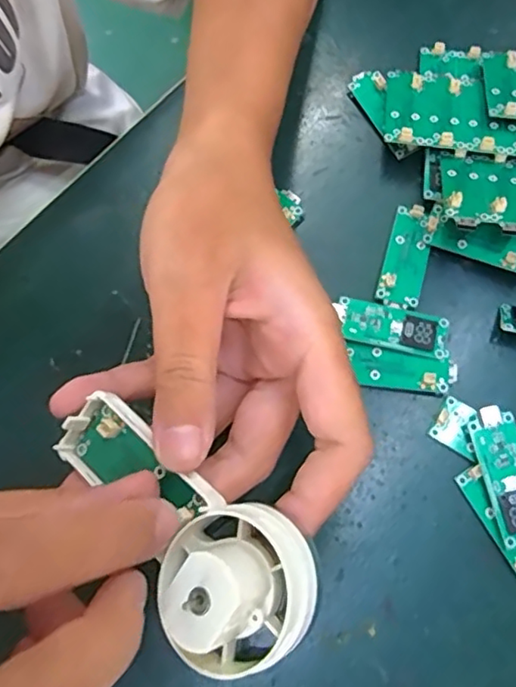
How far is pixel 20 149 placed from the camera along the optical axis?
36.0cm

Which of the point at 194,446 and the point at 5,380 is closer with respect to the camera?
the point at 194,446

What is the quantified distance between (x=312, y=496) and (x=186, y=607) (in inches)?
1.68

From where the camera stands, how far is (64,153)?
1.164 ft

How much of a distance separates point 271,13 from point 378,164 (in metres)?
0.085

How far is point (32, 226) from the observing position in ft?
0.908

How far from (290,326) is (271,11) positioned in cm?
14.4

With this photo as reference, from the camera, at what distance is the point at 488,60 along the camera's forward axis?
272 millimetres

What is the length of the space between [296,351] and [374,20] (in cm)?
21.5

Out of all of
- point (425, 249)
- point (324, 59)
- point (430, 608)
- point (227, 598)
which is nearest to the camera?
point (227, 598)

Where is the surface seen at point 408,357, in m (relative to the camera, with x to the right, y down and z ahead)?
(0.064, 0.005, 0.244)

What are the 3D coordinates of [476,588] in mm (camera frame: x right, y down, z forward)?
(83, 90, 224)

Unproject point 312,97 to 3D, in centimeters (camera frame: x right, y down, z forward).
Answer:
(2.8, -12.4, 28.4)

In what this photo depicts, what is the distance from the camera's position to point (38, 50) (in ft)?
0.973

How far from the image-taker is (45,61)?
301mm

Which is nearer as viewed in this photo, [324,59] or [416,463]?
[416,463]

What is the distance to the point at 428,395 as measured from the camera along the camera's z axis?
0.794ft

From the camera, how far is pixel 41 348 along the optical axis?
26.4cm

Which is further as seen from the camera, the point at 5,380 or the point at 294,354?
the point at 5,380

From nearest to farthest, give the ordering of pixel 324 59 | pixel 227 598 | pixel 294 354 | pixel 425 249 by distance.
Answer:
pixel 227 598 → pixel 294 354 → pixel 425 249 → pixel 324 59

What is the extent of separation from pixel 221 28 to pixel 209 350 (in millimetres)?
139

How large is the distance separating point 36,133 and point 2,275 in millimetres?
126

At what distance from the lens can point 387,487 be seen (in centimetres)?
23.8
